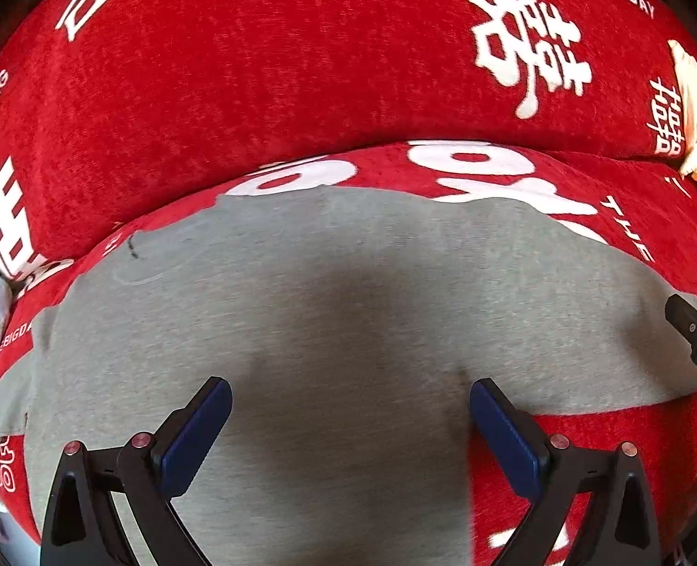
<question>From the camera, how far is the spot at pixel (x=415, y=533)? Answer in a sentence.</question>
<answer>The range from the camera to the spot at pixel (x=415, y=533) is 8.2 cm.</answer>
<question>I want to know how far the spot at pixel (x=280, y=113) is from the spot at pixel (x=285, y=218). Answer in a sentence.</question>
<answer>A string stretched from the spot at pixel (x=280, y=113) to the spot at pixel (x=285, y=218) would measure 11.2 cm.</answer>
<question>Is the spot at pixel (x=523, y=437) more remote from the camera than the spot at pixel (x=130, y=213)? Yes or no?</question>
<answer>No.</answer>
